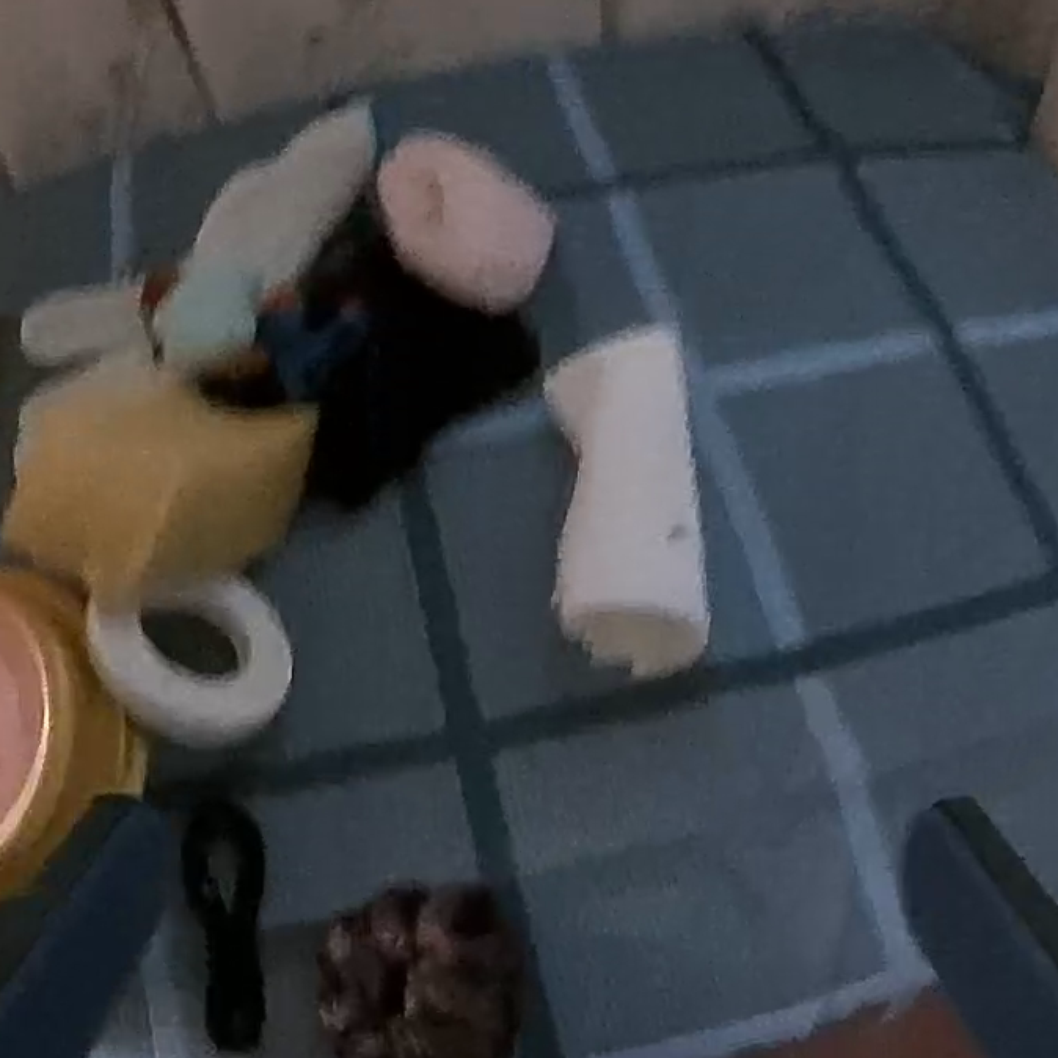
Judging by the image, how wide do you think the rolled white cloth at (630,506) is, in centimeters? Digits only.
3.9

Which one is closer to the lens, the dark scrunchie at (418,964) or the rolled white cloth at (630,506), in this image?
dark scrunchie

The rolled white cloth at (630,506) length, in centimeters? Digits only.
10.9

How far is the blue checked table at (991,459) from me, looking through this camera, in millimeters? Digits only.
314

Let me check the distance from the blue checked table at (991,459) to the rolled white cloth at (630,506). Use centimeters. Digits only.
14.2

